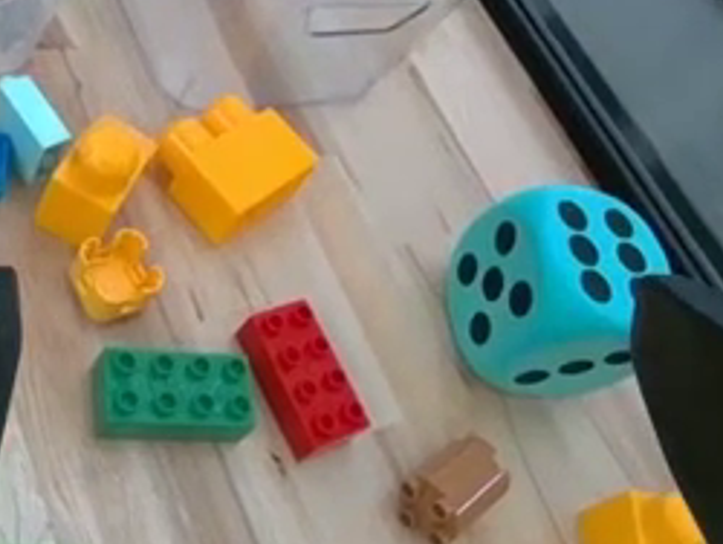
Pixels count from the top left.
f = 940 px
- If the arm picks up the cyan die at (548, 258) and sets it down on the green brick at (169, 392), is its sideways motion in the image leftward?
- Yes.
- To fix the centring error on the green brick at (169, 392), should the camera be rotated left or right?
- Left.
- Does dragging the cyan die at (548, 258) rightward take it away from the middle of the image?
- Yes.
